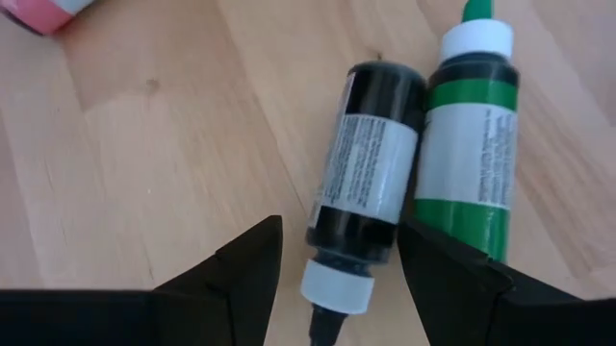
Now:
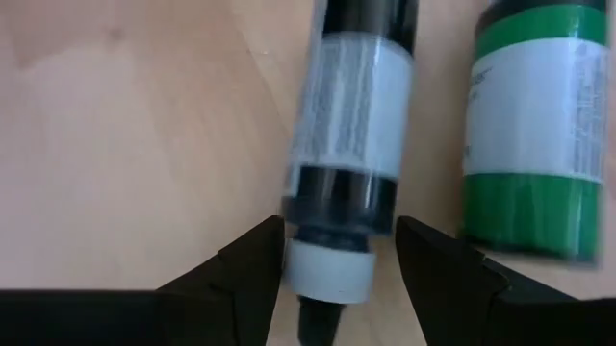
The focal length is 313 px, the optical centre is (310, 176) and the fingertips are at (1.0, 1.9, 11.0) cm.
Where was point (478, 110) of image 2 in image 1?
[424, 151]
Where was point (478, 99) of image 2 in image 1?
[424, 143]
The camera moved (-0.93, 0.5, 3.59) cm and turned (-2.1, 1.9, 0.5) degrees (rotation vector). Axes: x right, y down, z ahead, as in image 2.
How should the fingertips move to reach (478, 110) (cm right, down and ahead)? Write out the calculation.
Same point in image 1: (424, 151)
Lens distortion: small
Without the rotation = (424, 151) rotated by (2.1, -1.9, -0.5) degrees = (412, 139)
Shift in x = 412 - 478 = -66 px
Pixels from centre = 412 - 310 = 102 px
Depth = (focal length × move right - pixels from centre × move ahead) / shift = (313 × (-0.93) - 102 × 3.59) / (-66) = (-291.09 - 366.18) / (-66) = -657.27 / (-66) = 10.0 cm
Right of the camera = (x - centre x) × depth / focal length = (478 - 310) × 10.0 / 313 = 5.4 cm
Down from the camera = (y - centre y) × depth / focal length = (110 - 176) × 10.0 / 313 = -2.1 cm
From the fingertips = (right, down, depth) - fingertips = (5.4, -2.1, 10.0) - (1.0, 1.9, 11.0) = (4.4, -4.0, -1.0) cm
Is that point where the fingertips would close? no
